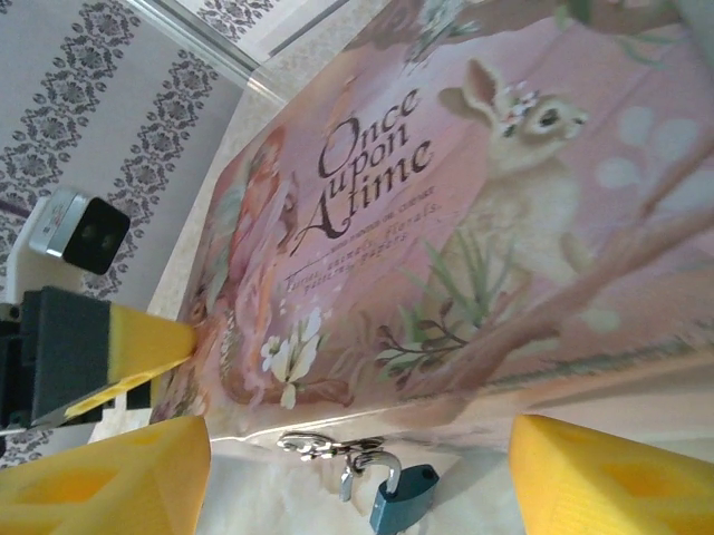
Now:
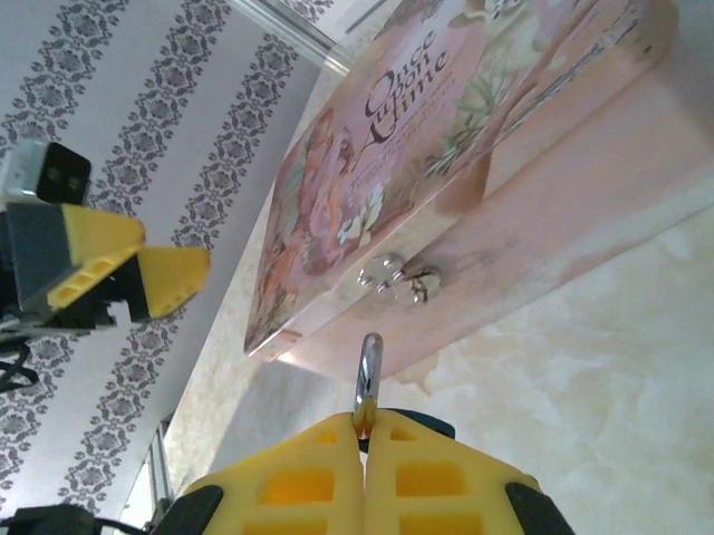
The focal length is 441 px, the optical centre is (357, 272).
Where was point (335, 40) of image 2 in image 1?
[258, 62]
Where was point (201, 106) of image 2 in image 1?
[105, 126]
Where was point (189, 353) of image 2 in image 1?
hidden
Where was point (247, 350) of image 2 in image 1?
hidden
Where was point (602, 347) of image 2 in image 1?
hidden
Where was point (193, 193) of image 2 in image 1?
hidden
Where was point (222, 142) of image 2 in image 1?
[131, 166]
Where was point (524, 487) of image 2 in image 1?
on the gripper
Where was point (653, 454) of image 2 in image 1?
out of view
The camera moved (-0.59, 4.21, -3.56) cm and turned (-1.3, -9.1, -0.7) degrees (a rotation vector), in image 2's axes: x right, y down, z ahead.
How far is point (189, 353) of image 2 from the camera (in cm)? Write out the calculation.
In image 1: hidden, so can't triangulate
Depth by eye ≈ 76.4 cm
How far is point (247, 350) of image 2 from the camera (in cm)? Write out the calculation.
In image 1: hidden, so can't triangulate
Depth by eye ≈ 25.5 cm
